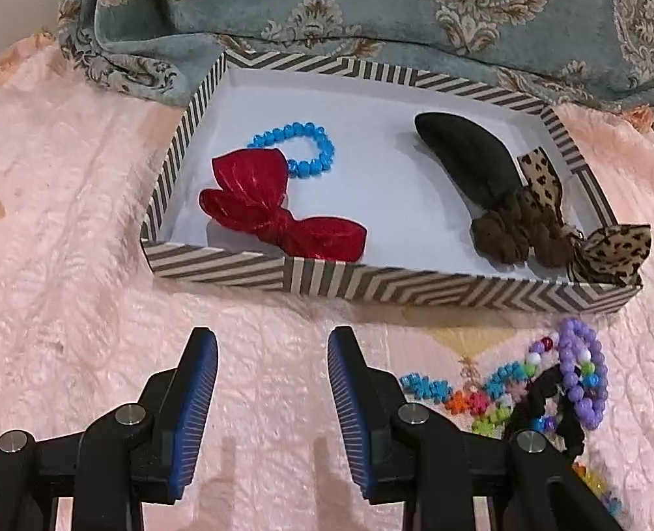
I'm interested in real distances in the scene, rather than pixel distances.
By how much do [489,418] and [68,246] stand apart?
0.264m

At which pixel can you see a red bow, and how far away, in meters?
(273, 213), 0.228 meters

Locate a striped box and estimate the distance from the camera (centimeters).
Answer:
(394, 284), 20.9 centimeters

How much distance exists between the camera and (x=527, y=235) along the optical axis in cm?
25.1

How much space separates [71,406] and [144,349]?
5.0cm

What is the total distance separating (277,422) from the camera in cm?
18.3

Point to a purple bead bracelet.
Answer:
(580, 372)

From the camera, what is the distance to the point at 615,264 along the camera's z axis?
22.2cm

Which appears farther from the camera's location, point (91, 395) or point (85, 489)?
point (91, 395)

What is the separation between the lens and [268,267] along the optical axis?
201 millimetres

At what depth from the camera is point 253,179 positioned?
0.239 metres

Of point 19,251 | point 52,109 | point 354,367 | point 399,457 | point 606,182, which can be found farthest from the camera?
point 606,182

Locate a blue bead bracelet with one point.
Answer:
(296, 148)

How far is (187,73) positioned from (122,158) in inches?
5.17

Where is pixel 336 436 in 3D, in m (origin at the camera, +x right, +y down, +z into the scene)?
(0.006, 0.083, 0.183)

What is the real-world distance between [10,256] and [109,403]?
0.142m

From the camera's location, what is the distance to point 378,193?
0.281 meters

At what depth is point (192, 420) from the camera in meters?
0.083

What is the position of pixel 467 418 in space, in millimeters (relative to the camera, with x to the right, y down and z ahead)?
(77, 82, 196)

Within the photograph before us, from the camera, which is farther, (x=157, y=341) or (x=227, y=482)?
(x=157, y=341)

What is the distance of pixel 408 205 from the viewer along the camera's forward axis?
27.8 cm
